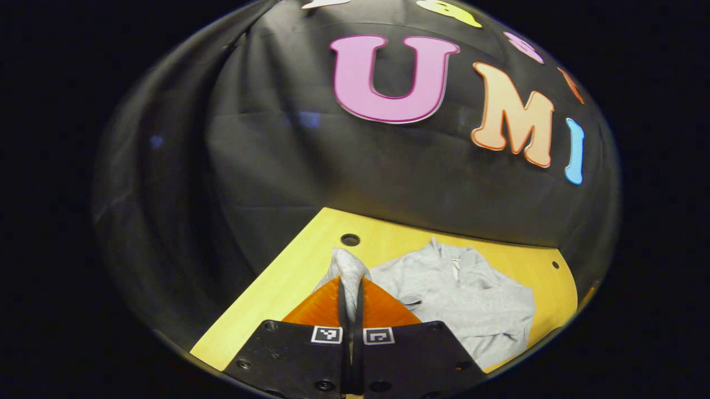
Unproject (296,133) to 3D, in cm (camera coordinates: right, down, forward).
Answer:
(-17.2, -22.3, 47.6)

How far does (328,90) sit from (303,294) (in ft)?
1.832

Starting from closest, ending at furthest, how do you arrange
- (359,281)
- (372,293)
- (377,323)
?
(377,323)
(372,293)
(359,281)

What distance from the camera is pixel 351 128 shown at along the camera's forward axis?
0.443m

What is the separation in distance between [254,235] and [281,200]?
259 millimetres

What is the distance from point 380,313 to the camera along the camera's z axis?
8.2 cm

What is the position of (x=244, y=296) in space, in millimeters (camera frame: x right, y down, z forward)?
(-219, 218, 255)

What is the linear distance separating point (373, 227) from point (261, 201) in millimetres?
417

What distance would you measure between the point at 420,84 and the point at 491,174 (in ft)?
1.170

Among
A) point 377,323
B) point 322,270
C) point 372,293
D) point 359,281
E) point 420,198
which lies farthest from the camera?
point 420,198

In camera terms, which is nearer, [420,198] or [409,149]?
[409,149]

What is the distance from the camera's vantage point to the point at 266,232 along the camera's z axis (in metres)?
0.667

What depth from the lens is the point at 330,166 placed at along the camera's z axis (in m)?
0.520

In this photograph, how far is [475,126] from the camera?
36.4cm

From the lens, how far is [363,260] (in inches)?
16.32

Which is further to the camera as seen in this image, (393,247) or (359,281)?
(393,247)

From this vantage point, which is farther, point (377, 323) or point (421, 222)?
point (421, 222)

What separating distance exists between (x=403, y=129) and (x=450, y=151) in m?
0.142

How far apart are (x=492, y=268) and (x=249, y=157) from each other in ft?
2.715

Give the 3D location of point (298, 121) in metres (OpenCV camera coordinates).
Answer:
(-0.164, -0.258, 0.456)

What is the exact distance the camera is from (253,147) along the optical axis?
50.0cm

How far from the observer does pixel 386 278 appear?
346 millimetres

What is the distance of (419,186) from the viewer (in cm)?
49.0
